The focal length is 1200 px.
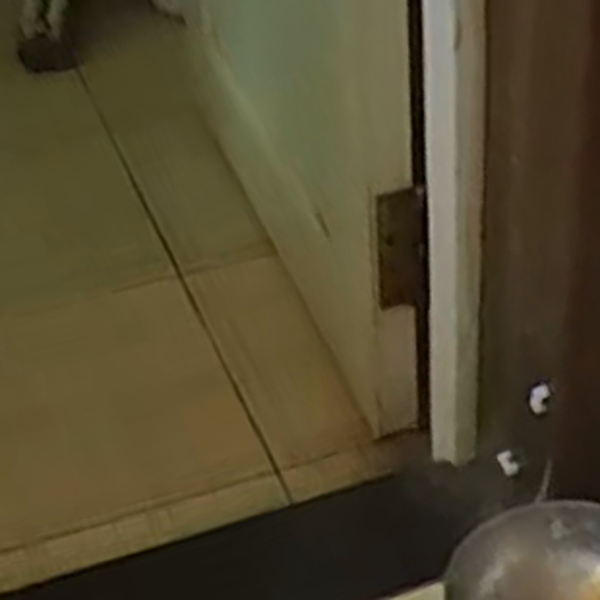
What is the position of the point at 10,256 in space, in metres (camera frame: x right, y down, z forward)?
(-0.355, -0.052, 1.530)

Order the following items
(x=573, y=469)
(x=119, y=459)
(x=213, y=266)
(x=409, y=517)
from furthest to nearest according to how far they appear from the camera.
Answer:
(x=213, y=266)
(x=119, y=459)
(x=409, y=517)
(x=573, y=469)

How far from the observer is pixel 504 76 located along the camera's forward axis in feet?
2.215

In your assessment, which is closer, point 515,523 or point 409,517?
point 515,523

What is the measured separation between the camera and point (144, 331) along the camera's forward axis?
1.038 metres

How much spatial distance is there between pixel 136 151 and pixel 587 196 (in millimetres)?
992

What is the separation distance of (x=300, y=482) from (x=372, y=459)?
57 mm

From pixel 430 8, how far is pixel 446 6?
1.7 cm

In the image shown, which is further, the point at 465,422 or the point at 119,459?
the point at 119,459

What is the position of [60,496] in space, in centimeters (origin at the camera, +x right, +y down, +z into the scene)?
(-18.3, 15.1, 93.2)

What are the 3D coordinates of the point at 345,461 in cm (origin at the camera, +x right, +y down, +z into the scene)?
(3.3, 12.0, 88.6)

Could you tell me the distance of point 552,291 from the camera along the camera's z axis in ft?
2.238

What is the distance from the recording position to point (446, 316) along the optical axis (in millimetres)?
806

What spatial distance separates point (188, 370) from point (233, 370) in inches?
1.55

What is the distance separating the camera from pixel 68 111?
1454mm

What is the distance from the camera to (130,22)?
1.501m

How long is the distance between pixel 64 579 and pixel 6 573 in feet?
0.124

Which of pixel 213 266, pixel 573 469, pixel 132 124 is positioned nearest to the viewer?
pixel 573 469

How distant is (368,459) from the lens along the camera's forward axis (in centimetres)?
87.4

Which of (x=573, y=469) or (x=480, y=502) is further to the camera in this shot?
(x=480, y=502)

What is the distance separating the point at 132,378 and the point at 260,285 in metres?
0.183

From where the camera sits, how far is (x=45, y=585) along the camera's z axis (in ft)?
2.645

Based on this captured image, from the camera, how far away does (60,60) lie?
154.3 centimetres
